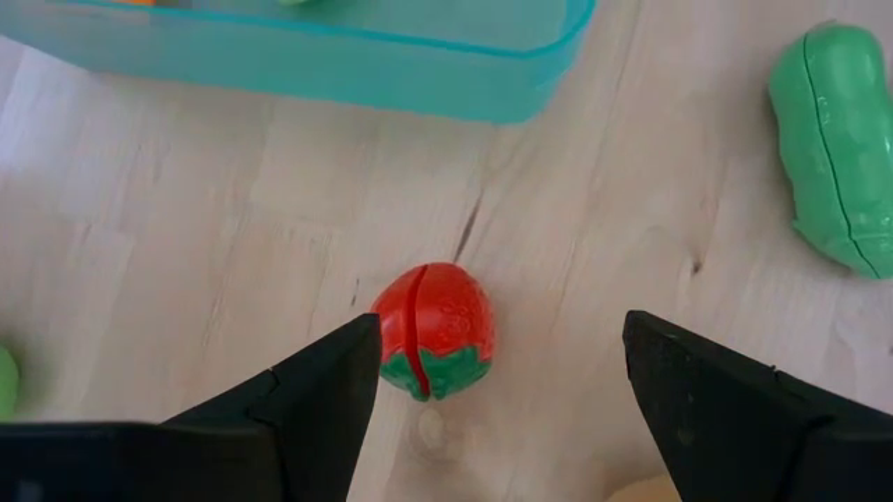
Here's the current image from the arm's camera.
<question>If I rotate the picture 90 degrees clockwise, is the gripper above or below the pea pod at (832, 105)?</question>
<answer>above</answer>
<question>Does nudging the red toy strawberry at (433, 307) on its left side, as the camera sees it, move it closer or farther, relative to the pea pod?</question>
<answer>closer</answer>
